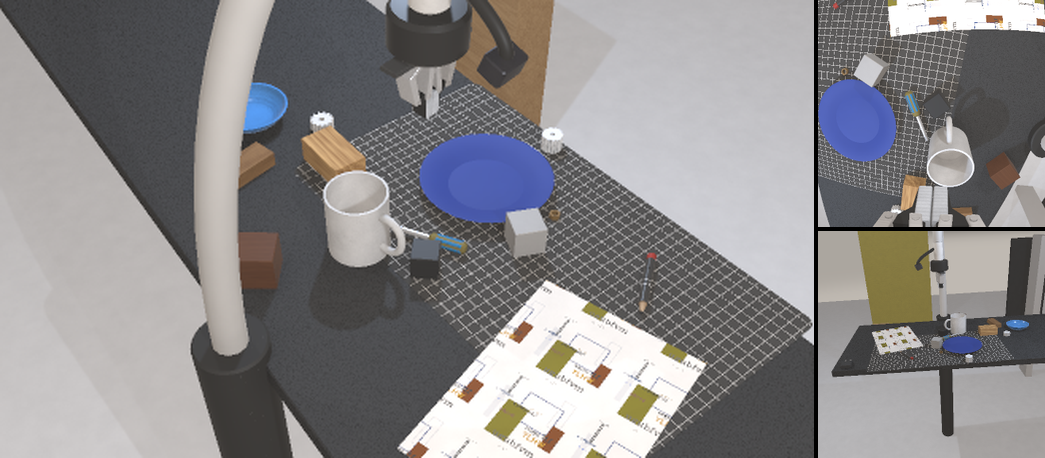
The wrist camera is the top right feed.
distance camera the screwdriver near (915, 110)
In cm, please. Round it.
The screwdriver near (915, 110) sits about 35 cm away.
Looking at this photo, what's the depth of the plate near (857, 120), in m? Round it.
Its depth is about 0.37 m.
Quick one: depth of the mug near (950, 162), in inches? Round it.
That's 15 in.
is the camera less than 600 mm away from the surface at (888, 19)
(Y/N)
Y
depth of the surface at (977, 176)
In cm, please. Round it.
The camera is 41 cm from the surface at (977, 176).
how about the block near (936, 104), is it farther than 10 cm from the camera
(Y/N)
Y
